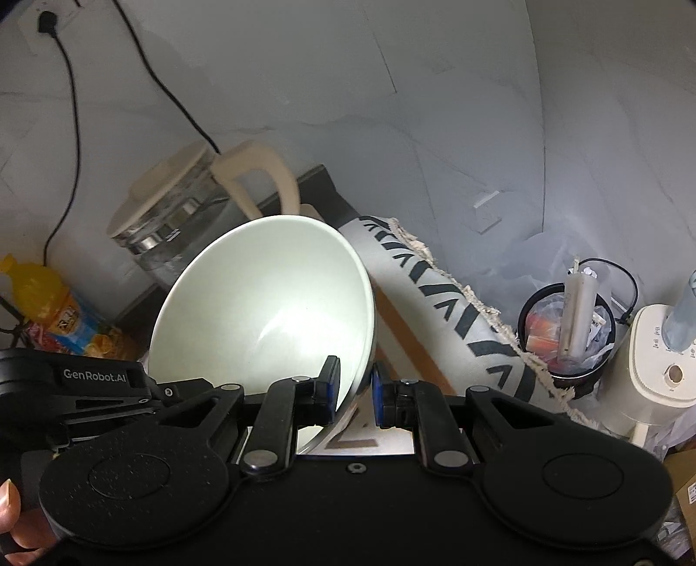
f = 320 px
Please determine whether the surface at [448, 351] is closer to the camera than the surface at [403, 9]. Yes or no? Yes
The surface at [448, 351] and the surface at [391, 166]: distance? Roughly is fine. 384 millimeters
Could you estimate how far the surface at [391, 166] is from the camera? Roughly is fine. 537 millimeters
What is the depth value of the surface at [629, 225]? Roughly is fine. 556 millimeters
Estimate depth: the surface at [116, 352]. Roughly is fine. 399 millimeters
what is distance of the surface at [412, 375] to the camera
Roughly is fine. 259 millimeters
